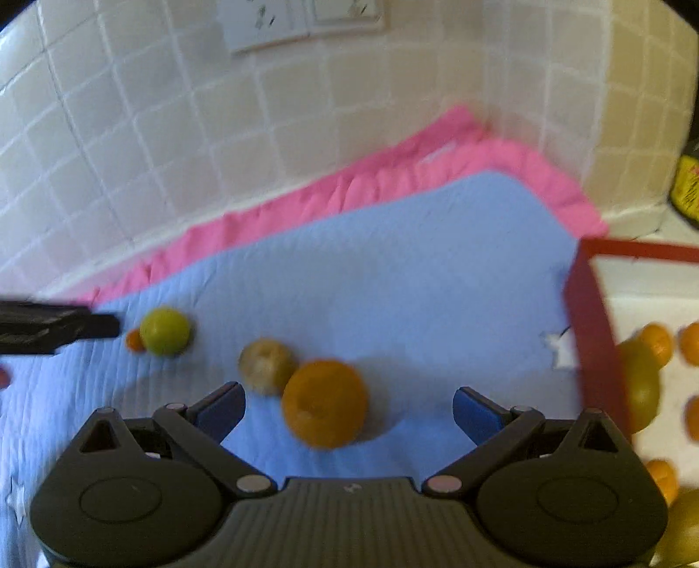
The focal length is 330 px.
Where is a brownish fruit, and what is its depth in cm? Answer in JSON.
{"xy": [267, 365], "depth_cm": 21.4}
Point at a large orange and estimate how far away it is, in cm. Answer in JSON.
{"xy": [323, 403], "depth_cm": 17.5}
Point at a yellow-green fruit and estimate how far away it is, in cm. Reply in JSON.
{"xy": [165, 331], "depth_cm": 25.3}
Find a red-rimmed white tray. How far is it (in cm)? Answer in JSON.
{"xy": [594, 332], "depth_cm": 17.8}
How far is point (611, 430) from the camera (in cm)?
6.3
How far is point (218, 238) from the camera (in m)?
0.360
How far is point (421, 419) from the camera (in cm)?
20.8
